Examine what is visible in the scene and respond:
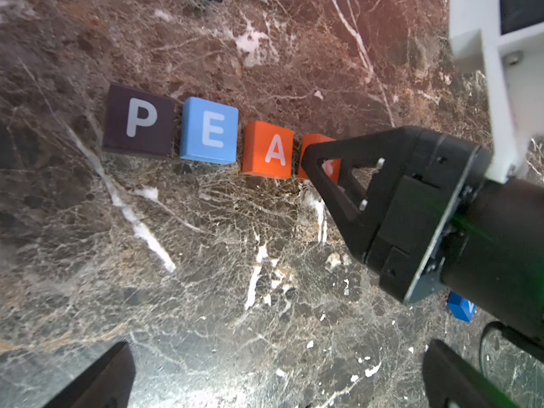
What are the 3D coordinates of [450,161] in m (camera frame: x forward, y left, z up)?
(0.108, -0.066, 0.015)

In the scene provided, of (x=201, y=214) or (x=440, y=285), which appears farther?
(x=201, y=214)

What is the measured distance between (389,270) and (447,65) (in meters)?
0.320

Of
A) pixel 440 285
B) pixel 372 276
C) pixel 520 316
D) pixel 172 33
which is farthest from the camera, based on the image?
pixel 372 276

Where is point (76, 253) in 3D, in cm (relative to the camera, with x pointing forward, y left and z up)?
(14.3, 9.2, -2.1)

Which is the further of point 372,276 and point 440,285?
point 372,276

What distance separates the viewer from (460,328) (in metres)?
0.349

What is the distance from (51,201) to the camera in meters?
0.137

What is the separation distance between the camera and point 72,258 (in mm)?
142

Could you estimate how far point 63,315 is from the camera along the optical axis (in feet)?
0.460

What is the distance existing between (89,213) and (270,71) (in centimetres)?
13.8

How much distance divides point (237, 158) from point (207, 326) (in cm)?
9.7

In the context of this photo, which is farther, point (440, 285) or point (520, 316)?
point (440, 285)

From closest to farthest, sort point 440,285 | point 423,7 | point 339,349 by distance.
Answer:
point 440,285
point 339,349
point 423,7

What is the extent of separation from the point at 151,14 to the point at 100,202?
99mm

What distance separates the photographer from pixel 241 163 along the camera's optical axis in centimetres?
19.1

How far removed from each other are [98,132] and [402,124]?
26.0 centimetres

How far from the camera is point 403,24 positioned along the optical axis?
28.8 cm

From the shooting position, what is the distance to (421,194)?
11.5 cm

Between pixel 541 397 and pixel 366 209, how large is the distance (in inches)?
24.14

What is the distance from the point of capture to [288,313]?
211 millimetres

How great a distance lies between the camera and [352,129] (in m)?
0.247

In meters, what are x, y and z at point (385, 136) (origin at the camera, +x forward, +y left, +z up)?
(0.145, -0.056, 0.031)
